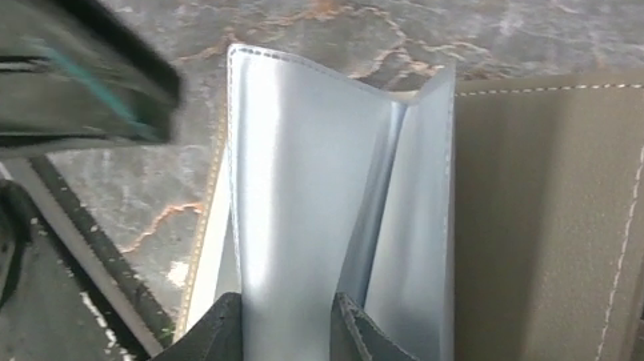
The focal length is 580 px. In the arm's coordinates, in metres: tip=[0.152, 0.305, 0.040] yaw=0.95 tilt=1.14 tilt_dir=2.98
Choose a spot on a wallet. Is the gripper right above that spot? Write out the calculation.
Wallet: pixel (558, 148)
Where the gripper would land: (286, 304)
Offset right in the image ≈ 0.069 m
Offset up in the image ≈ 0.030 m
Image right, in the arm's axes = (cos(yaw), sin(yaw)) = (cos(0.95), sin(0.95)) = (0.582, 0.813)
Image up, in the arm's axes = (-sin(yaw), cos(yaw)) = (-0.813, 0.582)
Move = offset right × image right + offset up × image up = 0.069 × (0.582, 0.813) + 0.030 × (-0.813, 0.582) = (0.016, 0.074) m
Target = tip + move = (0.152, 0.305) + (0.016, 0.074) = (0.168, 0.379) m
Distance to move = √(0.016² + 0.074²) = 0.076 m
Lined up (within 0.02 m)? 0.076 ≥ 0.02, so no
